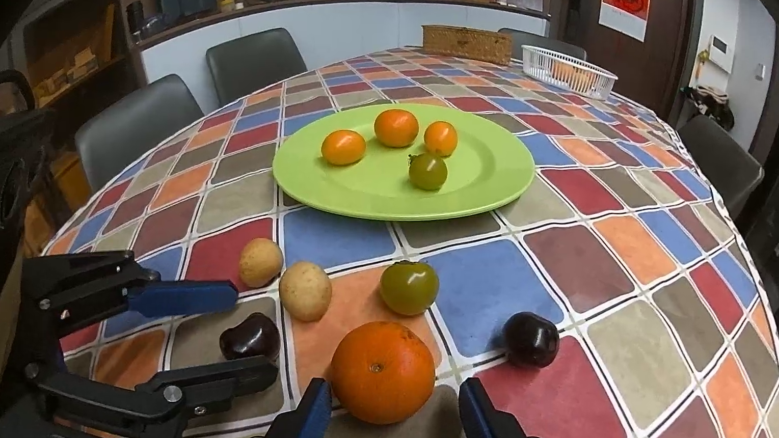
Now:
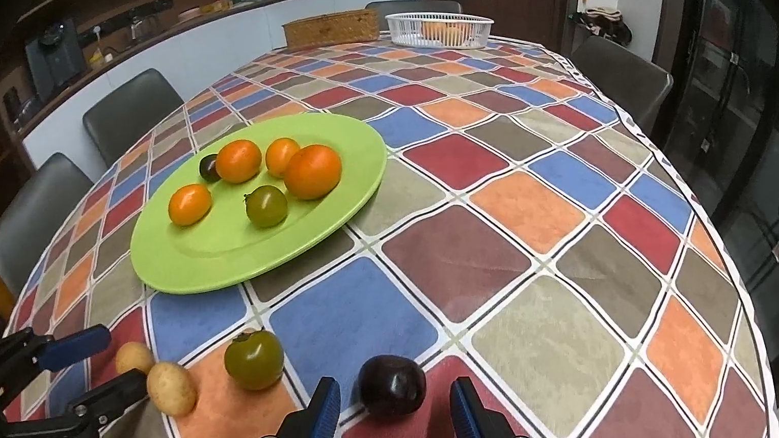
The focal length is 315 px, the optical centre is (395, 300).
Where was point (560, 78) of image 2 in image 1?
[667, 147]
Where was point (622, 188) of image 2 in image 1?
[706, 256]
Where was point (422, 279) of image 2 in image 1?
[554, 271]
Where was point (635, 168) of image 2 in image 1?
[718, 244]
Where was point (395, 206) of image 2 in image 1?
[534, 210]
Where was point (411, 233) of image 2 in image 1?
[547, 235]
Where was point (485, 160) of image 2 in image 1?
[605, 198]
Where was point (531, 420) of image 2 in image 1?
[621, 406]
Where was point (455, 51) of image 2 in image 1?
[580, 96]
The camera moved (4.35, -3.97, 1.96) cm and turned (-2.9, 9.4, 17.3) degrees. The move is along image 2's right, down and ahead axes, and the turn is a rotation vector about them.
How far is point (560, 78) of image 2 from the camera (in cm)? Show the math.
Same point in image 1: (667, 147)
Lens distortion: too large to triangulate
Estimated depth ≈ 41.7 cm
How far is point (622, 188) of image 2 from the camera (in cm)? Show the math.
Same point in image 1: (706, 256)
Lens distortion: too large to triangulate
Estimated depth ≈ 21.8 cm
